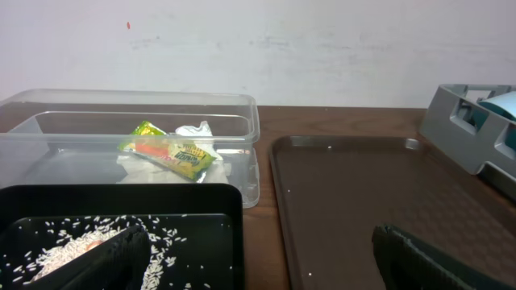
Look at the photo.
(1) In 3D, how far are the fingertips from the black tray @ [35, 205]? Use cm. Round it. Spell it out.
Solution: Thirty-three centimetres.
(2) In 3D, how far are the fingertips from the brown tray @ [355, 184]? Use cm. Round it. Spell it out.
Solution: Thirty-three centimetres.
